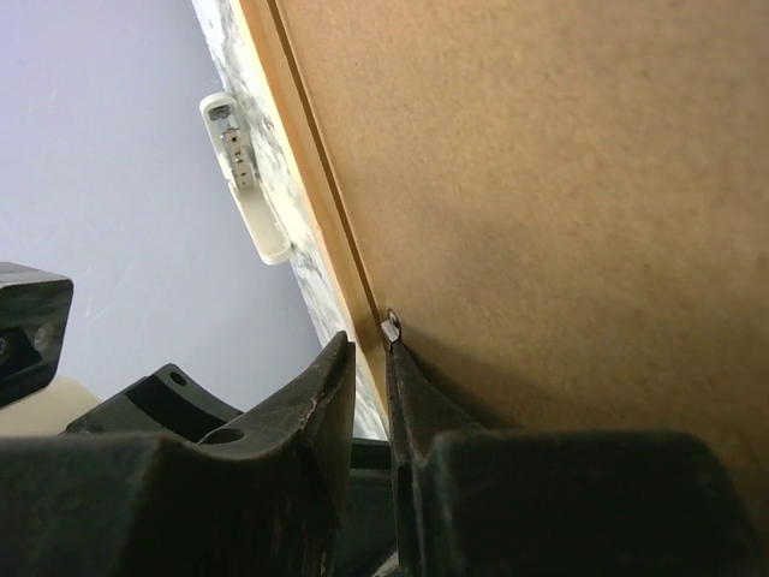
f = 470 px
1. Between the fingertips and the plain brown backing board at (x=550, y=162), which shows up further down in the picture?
The fingertips
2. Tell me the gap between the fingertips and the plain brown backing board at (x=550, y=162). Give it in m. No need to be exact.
Approximately 0.10 m
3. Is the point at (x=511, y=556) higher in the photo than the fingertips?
No
